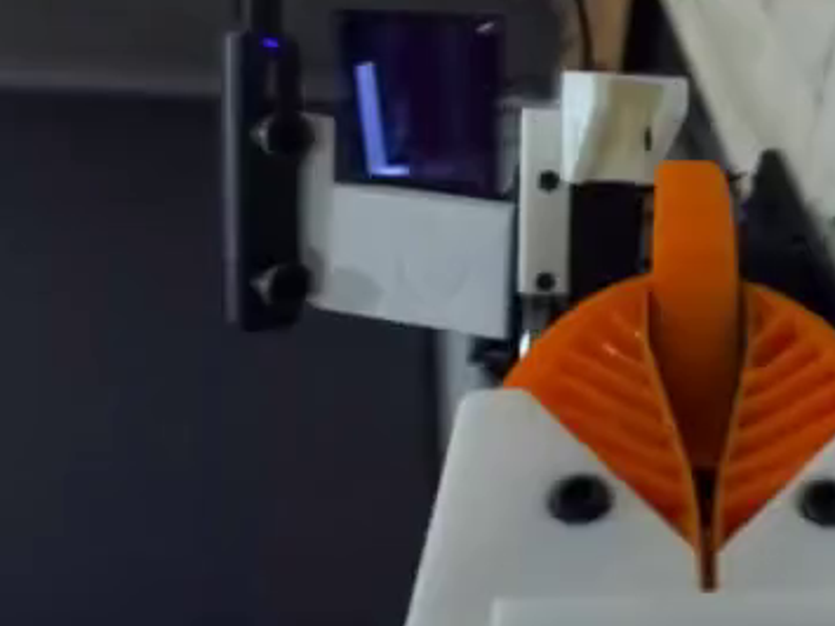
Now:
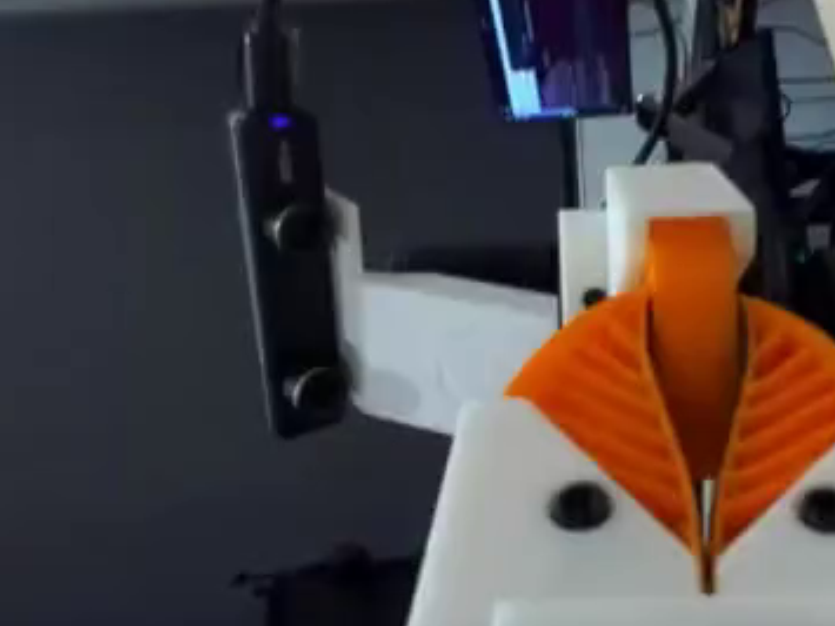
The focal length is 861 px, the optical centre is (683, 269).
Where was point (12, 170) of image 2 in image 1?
out of view
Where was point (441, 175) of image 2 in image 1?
hidden
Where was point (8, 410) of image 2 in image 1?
out of view
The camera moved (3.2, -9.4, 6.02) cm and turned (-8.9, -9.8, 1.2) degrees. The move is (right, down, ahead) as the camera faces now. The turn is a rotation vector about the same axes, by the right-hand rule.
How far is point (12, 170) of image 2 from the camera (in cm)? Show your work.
In image 1: out of view, so can't triangulate
Depth ≈ 233.1 cm
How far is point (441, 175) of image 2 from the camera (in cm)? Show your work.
In image 1: hidden, so can't triangulate
Depth ≈ 288.7 cm
